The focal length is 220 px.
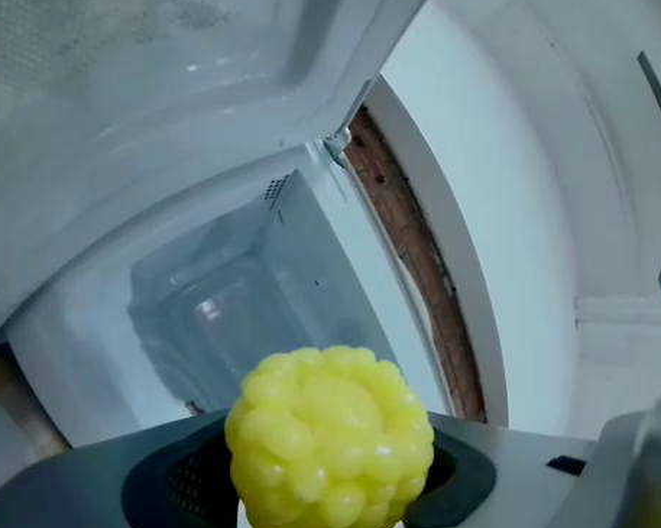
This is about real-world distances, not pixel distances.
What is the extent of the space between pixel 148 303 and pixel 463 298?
27.38 inches

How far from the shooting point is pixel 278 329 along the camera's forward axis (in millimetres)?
354

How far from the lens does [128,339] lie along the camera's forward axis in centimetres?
15.1

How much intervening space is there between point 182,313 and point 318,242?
0.267 meters

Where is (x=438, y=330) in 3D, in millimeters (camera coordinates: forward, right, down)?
(586, 318, 184)

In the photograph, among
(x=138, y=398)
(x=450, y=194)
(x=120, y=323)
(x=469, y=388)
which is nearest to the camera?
(x=138, y=398)

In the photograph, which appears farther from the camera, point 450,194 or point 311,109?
point 450,194

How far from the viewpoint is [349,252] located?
0.427 feet

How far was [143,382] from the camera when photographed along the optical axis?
14.2 cm

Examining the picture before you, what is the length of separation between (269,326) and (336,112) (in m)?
0.323

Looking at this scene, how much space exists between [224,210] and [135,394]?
174mm

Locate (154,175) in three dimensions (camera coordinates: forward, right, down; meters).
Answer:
(0.073, -0.071, -0.039)

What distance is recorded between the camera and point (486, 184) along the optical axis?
1.844ft

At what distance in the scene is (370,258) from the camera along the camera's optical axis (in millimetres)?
136

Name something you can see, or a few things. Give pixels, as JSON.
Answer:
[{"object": "corn", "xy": [329, 446]}]

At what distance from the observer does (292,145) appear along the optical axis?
4.37 inches

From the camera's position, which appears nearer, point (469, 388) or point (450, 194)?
point (450, 194)

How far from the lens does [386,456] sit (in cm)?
5.5
